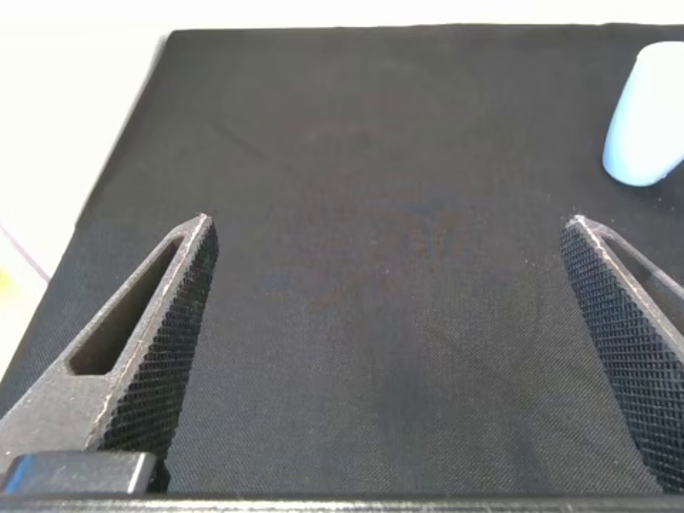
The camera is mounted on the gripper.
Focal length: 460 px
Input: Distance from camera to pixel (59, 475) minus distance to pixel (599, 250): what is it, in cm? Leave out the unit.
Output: -4.2
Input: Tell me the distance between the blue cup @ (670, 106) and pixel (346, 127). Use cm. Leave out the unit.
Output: 27.6
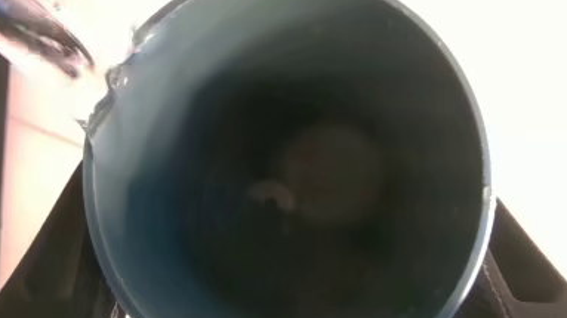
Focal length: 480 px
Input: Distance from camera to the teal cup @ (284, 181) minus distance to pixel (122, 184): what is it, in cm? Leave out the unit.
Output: 6.1
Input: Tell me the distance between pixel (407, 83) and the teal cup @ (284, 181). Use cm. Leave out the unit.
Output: 5.9
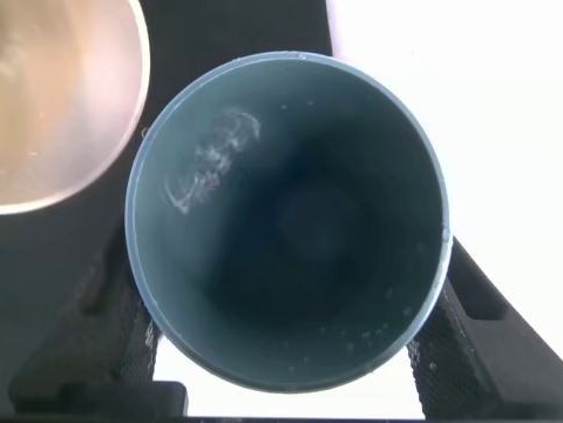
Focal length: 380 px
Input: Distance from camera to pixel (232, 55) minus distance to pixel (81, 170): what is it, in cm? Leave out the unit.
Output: 18.2
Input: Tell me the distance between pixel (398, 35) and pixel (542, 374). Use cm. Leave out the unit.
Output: 39.7
